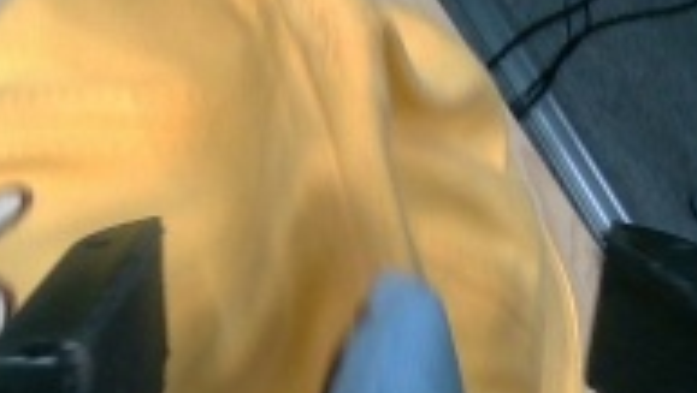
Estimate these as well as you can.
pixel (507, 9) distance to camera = 5.0 ft
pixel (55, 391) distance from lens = 0.2 ft
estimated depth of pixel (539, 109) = 4.7 ft
